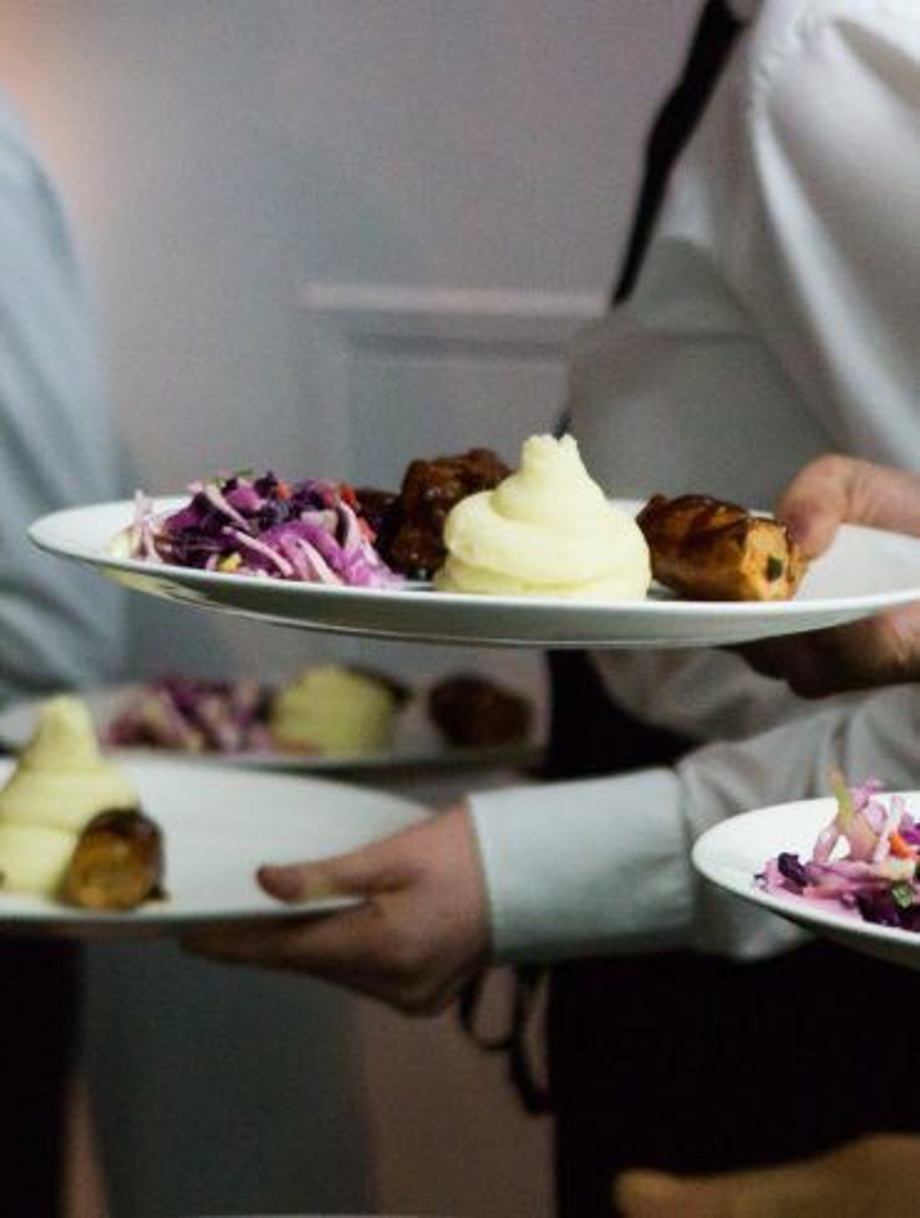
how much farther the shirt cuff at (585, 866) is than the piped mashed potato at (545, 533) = 37 cm
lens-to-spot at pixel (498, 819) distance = 143 cm
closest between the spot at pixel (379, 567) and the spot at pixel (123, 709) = The spot at pixel (379, 567)
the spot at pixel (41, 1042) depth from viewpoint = 170 cm
